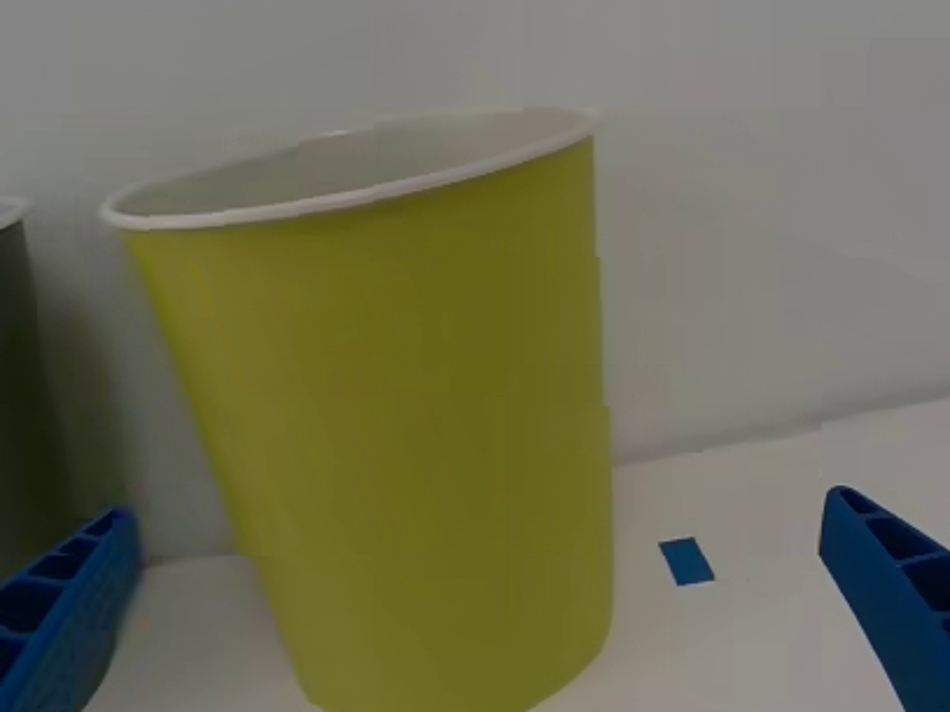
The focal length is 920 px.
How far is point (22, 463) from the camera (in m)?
0.397
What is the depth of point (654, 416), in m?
0.561
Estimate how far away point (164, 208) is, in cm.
41.1
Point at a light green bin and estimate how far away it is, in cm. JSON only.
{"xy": [397, 423], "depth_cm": 32.8}
